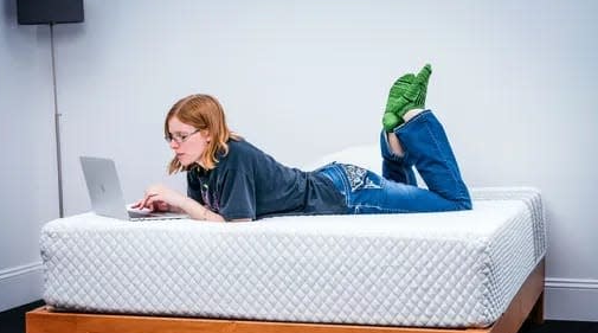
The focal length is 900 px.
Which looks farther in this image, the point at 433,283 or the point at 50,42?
the point at 50,42

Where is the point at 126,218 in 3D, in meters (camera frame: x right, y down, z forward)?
(-0.52, 0.16, 2.73)

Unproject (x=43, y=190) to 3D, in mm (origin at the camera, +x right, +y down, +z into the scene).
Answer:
(-1256, 116, 4414)

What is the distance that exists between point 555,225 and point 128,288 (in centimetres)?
204

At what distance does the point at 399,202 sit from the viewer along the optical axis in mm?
3012

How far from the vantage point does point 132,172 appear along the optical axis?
4.41m

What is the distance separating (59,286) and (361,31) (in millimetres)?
2001

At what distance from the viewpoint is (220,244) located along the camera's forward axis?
8.22 ft

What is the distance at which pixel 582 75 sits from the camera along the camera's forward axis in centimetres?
378

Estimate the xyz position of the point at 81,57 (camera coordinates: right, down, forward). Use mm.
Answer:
(-1074, -537, 4438)

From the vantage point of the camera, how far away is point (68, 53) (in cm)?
445

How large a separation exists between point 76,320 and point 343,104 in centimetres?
189

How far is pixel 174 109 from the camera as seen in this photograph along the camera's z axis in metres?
2.76

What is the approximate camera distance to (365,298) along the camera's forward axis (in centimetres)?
240

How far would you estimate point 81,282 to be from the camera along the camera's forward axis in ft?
8.53

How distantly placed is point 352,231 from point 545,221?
1.66 metres

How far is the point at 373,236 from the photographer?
2408 mm

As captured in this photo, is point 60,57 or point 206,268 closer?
point 206,268

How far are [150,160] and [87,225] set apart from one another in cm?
176

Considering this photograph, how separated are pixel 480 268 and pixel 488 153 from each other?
168 cm

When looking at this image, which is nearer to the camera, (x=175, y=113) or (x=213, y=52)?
(x=175, y=113)
